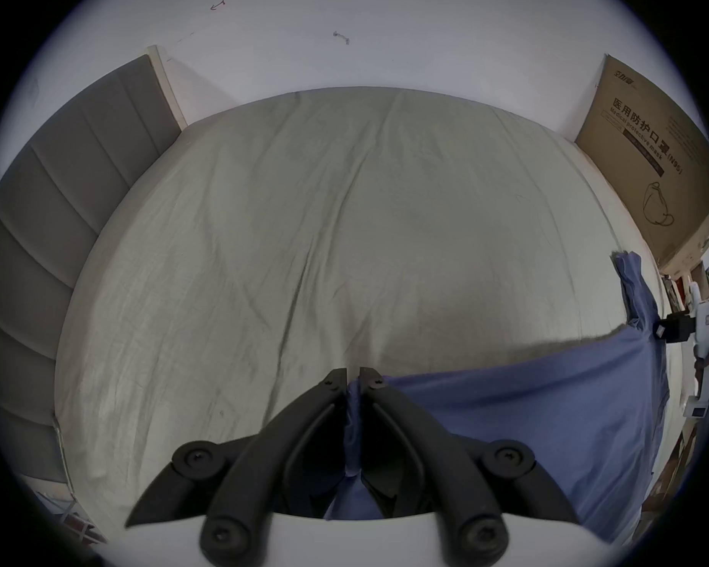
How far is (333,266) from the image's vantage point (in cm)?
17.7

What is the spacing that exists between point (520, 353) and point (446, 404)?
3.07 inches

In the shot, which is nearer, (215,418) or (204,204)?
(215,418)

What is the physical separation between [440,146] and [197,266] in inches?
13.96

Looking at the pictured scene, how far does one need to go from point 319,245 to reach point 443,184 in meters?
0.16

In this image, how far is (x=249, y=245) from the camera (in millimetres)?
192

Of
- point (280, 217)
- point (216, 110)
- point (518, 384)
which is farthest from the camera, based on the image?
point (216, 110)

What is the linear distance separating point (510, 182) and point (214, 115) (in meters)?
0.81

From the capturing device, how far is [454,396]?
4.78 inches

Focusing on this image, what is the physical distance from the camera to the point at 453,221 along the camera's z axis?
19.7cm

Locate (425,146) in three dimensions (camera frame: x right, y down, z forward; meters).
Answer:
(0.105, -0.201, 0.267)

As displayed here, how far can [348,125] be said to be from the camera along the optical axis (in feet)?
1.00

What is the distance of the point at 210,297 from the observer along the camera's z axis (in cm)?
16.8

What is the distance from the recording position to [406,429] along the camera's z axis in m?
0.06

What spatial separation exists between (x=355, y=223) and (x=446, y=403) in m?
0.17

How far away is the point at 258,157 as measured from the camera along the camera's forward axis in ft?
0.88

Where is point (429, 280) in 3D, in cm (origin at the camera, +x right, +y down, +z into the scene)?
(6.1, -0.3, 16.9)

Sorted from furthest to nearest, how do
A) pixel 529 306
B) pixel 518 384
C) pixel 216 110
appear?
pixel 216 110 → pixel 529 306 → pixel 518 384

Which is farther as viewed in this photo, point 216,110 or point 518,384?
point 216,110

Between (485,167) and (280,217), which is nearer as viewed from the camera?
(280,217)

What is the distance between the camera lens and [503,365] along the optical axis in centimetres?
13.4

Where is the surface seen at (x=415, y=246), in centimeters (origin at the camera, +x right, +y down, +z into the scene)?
(5.4, -3.3, 18.4)

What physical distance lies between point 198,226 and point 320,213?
15.3 centimetres
